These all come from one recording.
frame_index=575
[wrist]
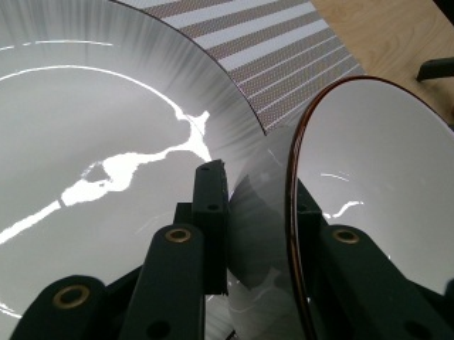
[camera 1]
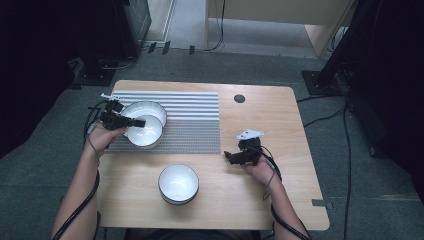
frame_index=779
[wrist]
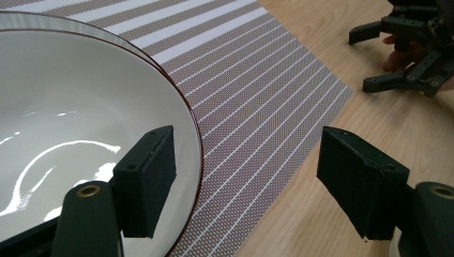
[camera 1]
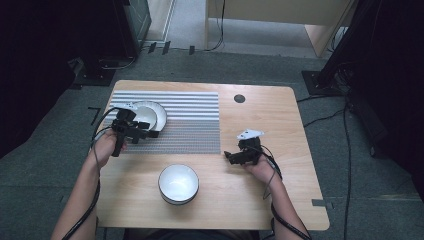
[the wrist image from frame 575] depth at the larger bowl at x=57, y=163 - 144 mm
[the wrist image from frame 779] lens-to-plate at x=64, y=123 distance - 155 mm
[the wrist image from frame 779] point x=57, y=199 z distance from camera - 137 mm
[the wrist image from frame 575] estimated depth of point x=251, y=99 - 228 mm
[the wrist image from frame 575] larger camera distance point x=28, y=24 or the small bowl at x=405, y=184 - the small bowl at x=405, y=184
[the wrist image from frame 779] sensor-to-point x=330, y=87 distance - 280 mm
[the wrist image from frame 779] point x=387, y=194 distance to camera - 68 mm
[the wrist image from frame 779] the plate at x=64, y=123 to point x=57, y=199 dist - 50 mm
